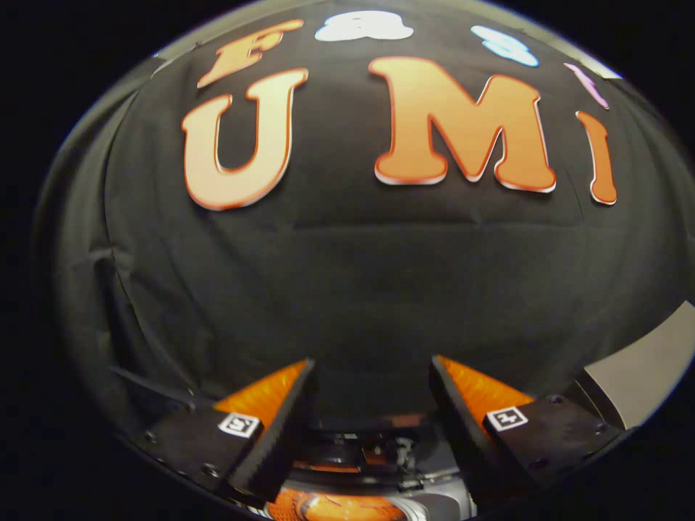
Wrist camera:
**Using depth, how far is the small square black-and-white marker at <239, 425> from the booth wall at <365, 289>?**
About 13.7 inches.

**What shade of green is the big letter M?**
The big letter M isn't green; it is orange.

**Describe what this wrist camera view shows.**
A wide, rounded view shows dark, slightly wrinkled fabric with colourful cut-out letters across its upper part. At the bottom, two gripper fingers with orange inner parts reach into view, with some shiny hardware between them.

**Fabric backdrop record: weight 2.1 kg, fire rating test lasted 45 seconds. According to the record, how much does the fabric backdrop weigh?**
2.1 kg

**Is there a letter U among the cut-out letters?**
Yes, there is.

